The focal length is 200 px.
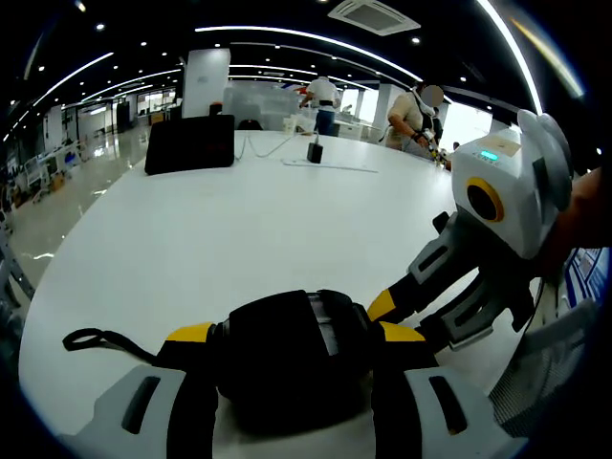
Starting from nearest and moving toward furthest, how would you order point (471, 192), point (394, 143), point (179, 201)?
point (471, 192) → point (179, 201) → point (394, 143)

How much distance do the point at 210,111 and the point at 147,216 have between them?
5264mm

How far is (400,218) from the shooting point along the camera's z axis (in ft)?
1.19

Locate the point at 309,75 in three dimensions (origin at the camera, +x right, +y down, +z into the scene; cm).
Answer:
(21.4, -490.8, 491.9)

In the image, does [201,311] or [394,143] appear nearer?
[201,311]

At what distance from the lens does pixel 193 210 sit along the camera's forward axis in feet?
0.93

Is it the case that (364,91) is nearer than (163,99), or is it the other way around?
(163,99)

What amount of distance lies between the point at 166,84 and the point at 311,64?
4.18 meters

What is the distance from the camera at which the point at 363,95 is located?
504.7cm

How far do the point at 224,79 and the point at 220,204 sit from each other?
531.4cm

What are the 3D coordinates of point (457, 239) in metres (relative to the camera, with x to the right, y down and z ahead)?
(0.111, 0.005, 0.114)

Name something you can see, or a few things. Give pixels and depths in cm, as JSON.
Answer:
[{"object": "tape measure", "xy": [287, 363], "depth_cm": 7.0}]

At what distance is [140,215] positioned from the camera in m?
0.25

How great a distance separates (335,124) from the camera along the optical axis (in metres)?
3.09

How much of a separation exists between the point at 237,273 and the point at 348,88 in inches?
270.28

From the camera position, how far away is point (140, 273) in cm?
16.8

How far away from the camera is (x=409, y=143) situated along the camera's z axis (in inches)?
51.83

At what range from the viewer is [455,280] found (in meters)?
0.11
